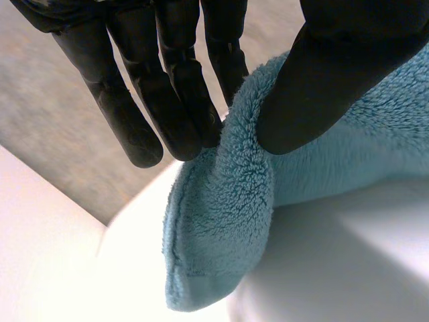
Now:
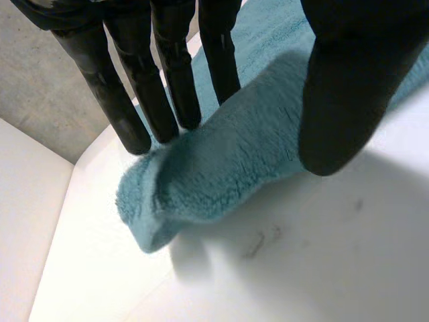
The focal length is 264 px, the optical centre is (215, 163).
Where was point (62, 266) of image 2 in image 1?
out of view
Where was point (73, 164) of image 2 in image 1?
[105, 226]
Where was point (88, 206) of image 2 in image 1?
[118, 283]
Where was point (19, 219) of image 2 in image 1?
[54, 291]
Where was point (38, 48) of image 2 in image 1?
[89, 123]
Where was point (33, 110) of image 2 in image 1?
[78, 175]
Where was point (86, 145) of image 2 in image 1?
[120, 208]
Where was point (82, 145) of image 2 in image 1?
[116, 208]
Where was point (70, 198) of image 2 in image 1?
[102, 266]
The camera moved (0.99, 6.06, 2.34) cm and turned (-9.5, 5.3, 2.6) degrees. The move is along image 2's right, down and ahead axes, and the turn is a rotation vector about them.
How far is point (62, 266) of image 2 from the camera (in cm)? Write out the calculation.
In image 1: out of view, so can't triangulate
Estimated depth: about 31.8 cm
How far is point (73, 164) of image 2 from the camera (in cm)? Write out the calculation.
In image 1: (105, 226)
Lens distortion: small
Without the rotation = (105, 226) rotated by (9.5, -5.3, -2.6) degrees = (81, 188)
Parallax in y = 188 - 164 = 24 px
Pixels from centre = 188 - 163 = 25 px
Depth = (focal length * move down - pixels from centre * move ahead) / parallax = (264 * 6.06 - 25 * 2.34) / 24 = (1599.84 - 58.5) / 24 = 1541.34 / 24 = 64.2 cm
